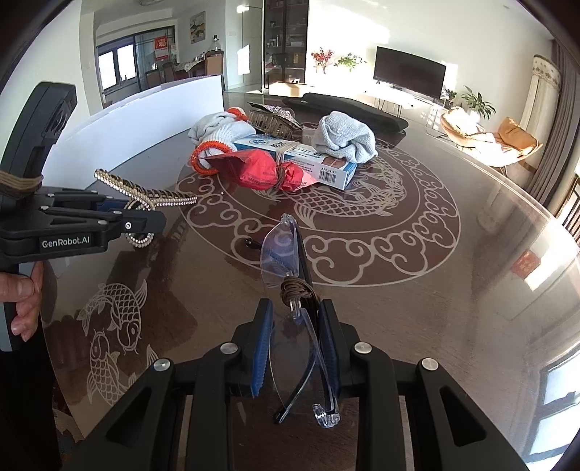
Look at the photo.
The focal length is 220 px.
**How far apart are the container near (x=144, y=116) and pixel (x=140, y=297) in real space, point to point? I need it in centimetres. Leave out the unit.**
34.0

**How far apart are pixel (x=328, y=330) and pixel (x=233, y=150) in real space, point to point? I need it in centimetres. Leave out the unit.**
22.3

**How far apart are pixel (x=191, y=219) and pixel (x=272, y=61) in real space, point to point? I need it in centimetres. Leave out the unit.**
375.9

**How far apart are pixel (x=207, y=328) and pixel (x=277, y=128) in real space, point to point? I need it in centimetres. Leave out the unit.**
27.0

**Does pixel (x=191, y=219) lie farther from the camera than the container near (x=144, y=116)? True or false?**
False.

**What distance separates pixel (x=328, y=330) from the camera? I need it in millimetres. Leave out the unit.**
89

